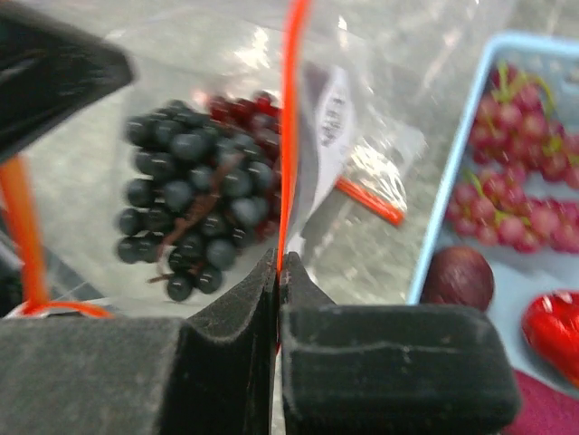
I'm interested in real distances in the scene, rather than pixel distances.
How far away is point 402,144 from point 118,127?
12.58 inches

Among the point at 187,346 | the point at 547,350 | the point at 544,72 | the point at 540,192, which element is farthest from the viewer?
the point at 540,192

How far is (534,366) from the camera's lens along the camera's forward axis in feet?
0.91

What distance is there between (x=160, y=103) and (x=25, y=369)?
0.43 m

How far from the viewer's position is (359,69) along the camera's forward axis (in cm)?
37.7

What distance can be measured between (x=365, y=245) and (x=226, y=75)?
247 millimetres

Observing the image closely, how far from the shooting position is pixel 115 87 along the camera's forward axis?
0.16 m

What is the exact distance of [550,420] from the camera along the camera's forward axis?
0.23 metres

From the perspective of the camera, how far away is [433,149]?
341mm

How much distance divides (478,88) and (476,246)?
5.12 inches

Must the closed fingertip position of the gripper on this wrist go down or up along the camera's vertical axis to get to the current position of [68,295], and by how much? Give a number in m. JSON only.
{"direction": "down", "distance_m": 0.068}

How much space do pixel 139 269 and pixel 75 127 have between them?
0.662 ft

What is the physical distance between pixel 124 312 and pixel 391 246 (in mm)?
268

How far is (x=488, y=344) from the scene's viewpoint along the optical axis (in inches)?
1.29

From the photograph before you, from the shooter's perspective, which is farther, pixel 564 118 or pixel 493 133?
pixel 564 118

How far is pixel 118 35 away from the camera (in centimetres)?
44.9

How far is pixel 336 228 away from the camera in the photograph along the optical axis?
1.106 feet

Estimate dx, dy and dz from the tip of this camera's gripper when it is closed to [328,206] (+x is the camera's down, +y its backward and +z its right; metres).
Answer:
(-0.025, -0.195, 0.034)

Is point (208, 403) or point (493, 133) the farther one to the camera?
point (493, 133)

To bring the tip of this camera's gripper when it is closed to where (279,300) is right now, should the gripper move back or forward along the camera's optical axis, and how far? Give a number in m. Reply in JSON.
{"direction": "back", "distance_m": 0.052}

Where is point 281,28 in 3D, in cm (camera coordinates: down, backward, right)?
(-21.4, -40.7, -1.7)

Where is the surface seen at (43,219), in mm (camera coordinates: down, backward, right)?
(5, -397, -285)

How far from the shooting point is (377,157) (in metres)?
0.35

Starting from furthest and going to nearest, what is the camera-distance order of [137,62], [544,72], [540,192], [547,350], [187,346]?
1. [137,62]
2. [540,192]
3. [544,72]
4. [547,350]
5. [187,346]

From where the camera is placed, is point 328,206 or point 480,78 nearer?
point 480,78

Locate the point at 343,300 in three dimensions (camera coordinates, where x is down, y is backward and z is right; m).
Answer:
(0.077, -0.320, 0.042)

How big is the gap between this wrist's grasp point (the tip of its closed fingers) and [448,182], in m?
0.15
